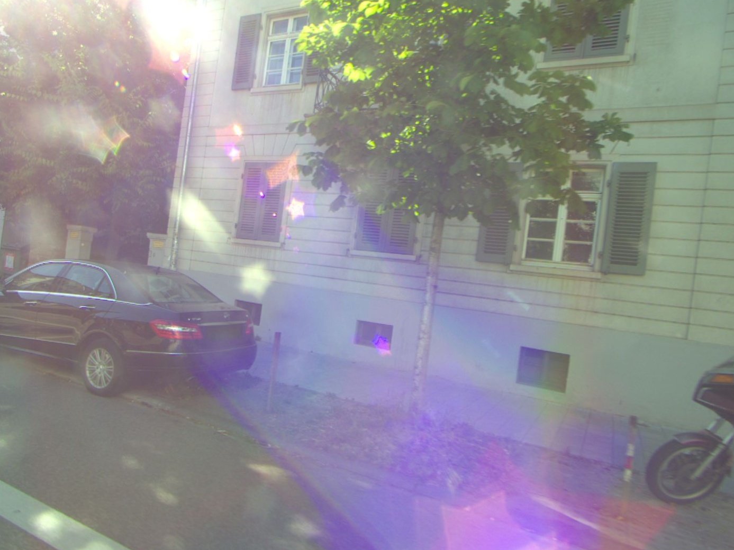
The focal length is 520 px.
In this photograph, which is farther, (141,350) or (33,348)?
(33,348)

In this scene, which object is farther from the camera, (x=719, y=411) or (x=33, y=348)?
(x=33, y=348)

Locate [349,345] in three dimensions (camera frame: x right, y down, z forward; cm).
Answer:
(-36, 132, 1018)

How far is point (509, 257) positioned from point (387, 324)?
2478 mm

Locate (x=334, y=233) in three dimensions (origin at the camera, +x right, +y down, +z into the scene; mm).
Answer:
(-680, -802, 10545)

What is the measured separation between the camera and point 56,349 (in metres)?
5.83

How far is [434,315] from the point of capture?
18.0 ft

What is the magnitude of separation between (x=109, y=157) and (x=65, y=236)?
9.77ft

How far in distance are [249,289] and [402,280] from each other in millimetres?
3538

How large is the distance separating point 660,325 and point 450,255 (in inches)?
132

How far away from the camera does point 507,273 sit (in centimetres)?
914

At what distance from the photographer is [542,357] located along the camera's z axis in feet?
29.6

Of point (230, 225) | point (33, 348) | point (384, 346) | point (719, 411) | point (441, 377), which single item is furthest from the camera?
point (230, 225)

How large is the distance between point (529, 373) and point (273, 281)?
534 centimetres

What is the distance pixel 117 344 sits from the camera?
5.51 meters

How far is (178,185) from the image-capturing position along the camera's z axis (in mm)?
12454

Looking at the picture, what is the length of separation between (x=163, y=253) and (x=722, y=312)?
438 inches

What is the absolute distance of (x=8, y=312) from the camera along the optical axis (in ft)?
20.4

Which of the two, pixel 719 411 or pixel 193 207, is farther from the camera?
pixel 193 207

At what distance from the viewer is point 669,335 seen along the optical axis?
8.18 meters

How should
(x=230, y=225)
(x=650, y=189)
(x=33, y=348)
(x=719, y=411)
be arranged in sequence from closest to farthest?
(x=719, y=411)
(x=33, y=348)
(x=650, y=189)
(x=230, y=225)

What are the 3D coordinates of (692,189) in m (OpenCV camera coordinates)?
(4.74, -1.20, 8.21)

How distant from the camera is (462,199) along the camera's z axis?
5.20m
